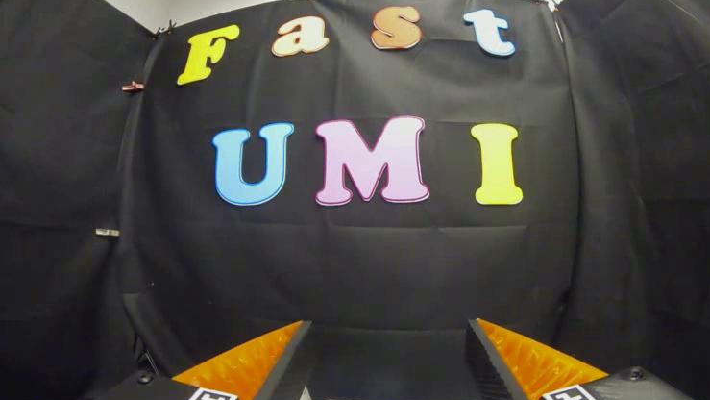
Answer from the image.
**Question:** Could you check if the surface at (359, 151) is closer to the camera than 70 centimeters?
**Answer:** nope

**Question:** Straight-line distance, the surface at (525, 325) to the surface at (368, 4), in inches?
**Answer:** about 61.9 inches

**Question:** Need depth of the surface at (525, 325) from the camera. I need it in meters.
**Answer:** about 0.857 meters

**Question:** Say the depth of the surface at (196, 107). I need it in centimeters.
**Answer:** about 113.7 centimeters

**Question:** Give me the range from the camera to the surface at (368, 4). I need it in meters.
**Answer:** about 1.118 meters

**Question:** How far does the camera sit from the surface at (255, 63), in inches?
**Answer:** about 44.7 inches

